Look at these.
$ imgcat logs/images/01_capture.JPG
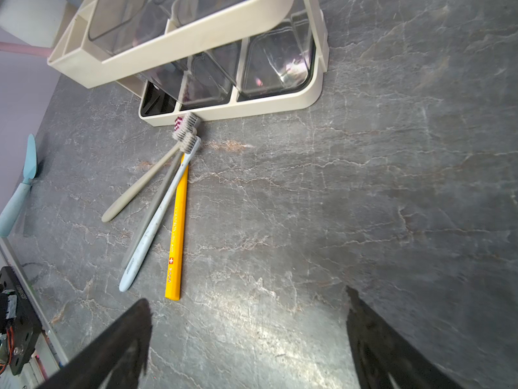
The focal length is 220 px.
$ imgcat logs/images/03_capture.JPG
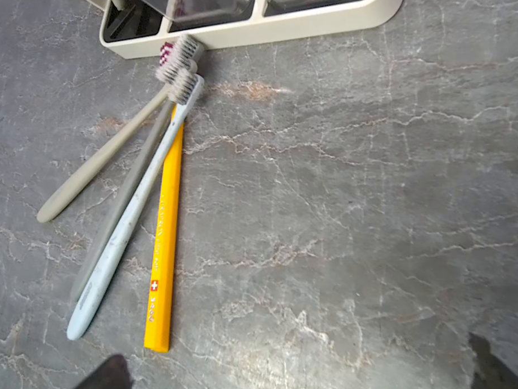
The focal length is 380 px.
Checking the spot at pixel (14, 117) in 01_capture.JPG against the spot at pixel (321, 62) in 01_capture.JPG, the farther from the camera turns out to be the spot at pixel (14, 117) in 01_capture.JPG.
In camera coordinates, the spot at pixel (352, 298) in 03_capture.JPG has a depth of 174 millimeters.
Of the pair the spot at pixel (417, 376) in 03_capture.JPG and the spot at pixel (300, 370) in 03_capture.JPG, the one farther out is the spot at pixel (300, 370) in 03_capture.JPG.
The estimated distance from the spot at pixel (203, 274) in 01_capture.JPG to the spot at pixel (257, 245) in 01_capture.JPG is 61 millimeters.
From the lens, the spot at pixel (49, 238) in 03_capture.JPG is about 319 millimeters away.
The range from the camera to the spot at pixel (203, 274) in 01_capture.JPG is 204 millimeters.
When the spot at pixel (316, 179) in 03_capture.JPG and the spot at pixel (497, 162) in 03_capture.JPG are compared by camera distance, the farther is the spot at pixel (316, 179) in 03_capture.JPG.
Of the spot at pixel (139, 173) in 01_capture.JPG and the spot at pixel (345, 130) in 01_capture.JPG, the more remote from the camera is the spot at pixel (139, 173) in 01_capture.JPG.
